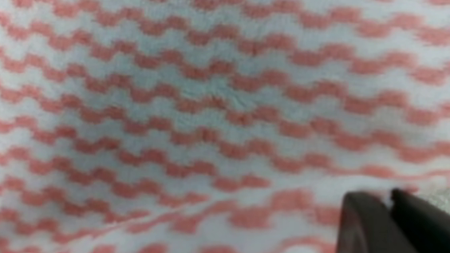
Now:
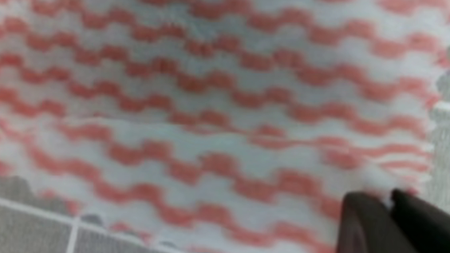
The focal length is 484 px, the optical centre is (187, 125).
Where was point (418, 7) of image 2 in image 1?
[448, 77]
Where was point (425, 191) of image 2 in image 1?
out of view
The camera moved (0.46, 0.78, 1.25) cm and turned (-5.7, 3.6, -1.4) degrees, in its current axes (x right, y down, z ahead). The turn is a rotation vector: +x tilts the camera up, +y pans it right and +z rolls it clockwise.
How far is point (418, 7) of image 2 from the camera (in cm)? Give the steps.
Match in image 1: (448, 77)
Lens distortion: small
Corrected for the turn = (448, 77) rotated by (5.7, -3.6, 1.4) degrees = (415, 36)
Shift in y = 36 - 7 = 29 px
Pixels from centre = 36 - 125 = -89 px
Depth = (focal length * move down - pixels from centre * move ahead) / shift = (484 * 0.78 - (-89) * 1.25) / 29 = (377.52 - (-111.25)) / 29 = 488.77 / 29 = 16.9 cm
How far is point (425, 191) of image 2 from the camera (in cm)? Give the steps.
Match in image 1: out of view, so can't triangulate
Estimated depth ≈ 17.2 cm
